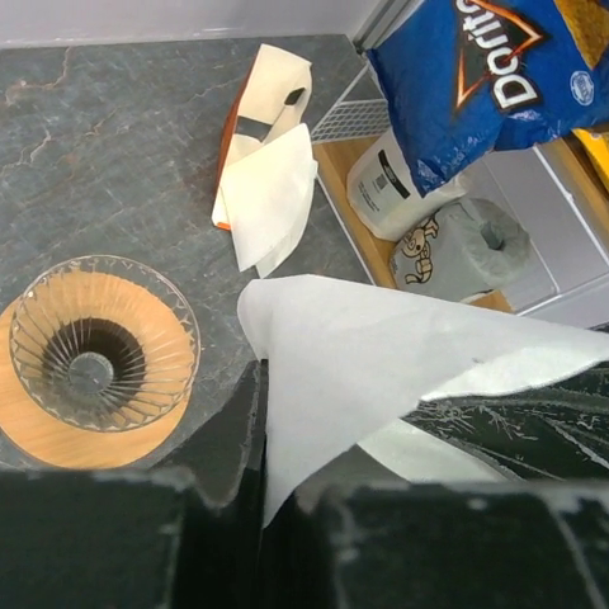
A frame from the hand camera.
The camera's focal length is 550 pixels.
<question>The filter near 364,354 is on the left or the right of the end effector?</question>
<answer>Right</answer>
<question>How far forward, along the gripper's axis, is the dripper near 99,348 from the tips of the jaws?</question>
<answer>Roughly 11.1 centimetres</answer>
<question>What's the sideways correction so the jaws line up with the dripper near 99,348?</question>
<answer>10.5 centimetres left</answer>
